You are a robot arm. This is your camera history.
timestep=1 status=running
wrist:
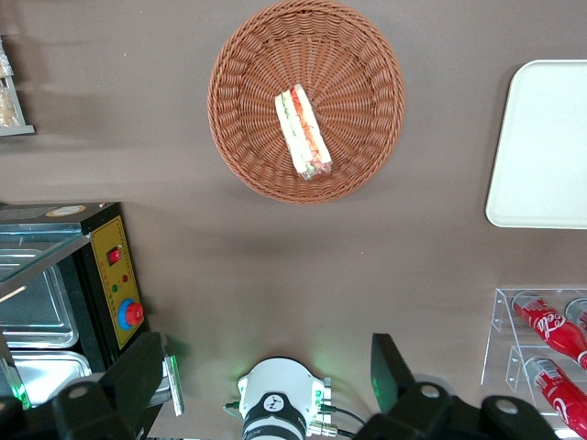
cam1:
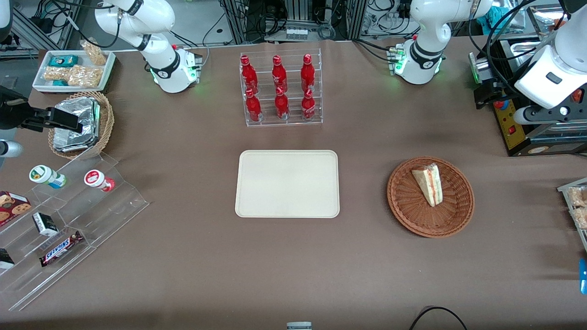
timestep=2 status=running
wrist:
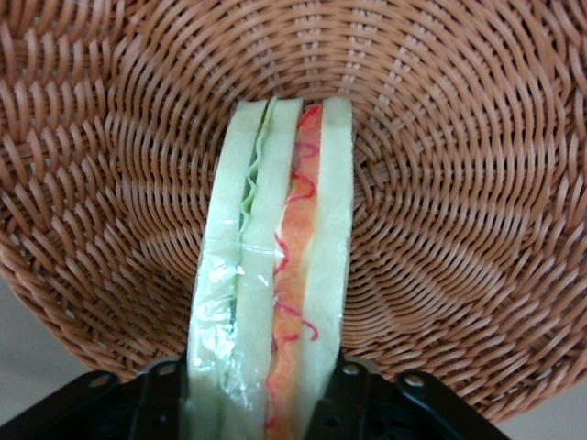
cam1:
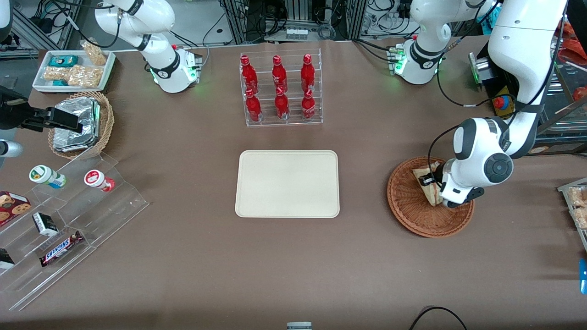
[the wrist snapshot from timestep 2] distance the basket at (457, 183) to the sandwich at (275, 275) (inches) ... 4.2
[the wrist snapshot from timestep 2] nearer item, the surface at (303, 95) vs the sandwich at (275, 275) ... sandwich at (275, 275)
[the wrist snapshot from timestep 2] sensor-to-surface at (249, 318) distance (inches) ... 4.4
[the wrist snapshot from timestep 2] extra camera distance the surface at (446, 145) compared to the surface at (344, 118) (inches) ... 1.0
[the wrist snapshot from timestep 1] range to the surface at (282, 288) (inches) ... 27.6
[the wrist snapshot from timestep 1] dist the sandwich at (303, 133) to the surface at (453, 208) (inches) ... 12.1
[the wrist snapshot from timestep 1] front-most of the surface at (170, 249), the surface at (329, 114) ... surface at (329, 114)
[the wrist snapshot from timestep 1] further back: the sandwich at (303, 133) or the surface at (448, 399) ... sandwich at (303, 133)
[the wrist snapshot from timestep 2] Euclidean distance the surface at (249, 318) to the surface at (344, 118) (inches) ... 3.3
